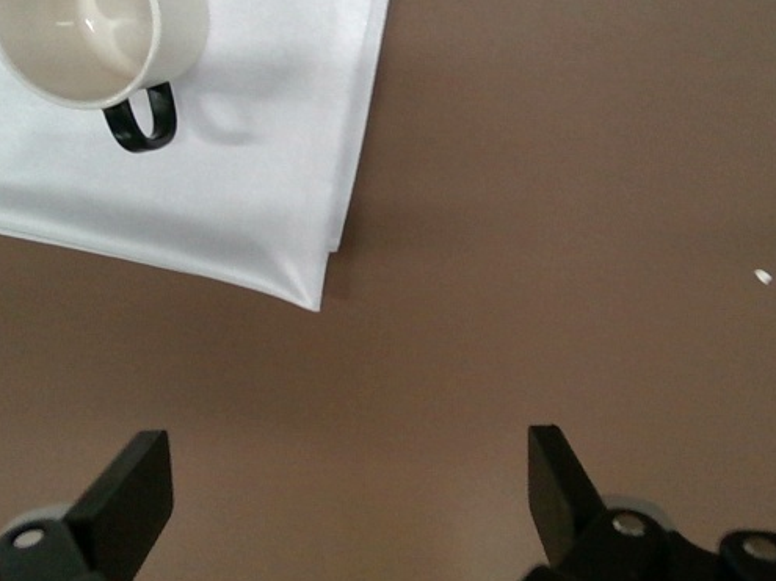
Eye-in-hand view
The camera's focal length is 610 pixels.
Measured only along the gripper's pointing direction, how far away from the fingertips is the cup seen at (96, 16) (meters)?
0.249
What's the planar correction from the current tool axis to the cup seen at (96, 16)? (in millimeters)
left 178, up 162
